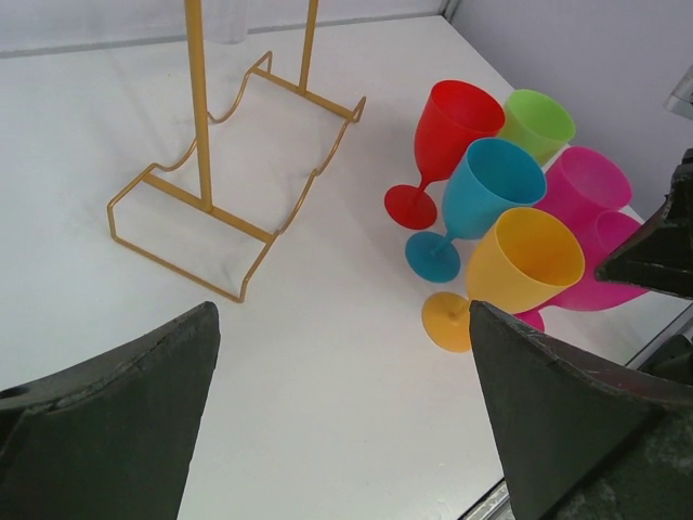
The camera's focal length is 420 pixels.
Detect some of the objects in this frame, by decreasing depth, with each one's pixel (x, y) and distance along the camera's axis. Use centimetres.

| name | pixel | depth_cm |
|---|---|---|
| gold metal rack | [262, 67] | 64.0 |
| red plastic goblet | [456, 114] | 46.9 |
| pink plastic goblet | [583, 184] | 46.3 |
| blue plastic goblet | [494, 176] | 44.0 |
| yellow plastic goblet | [528, 257] | 40.4 |

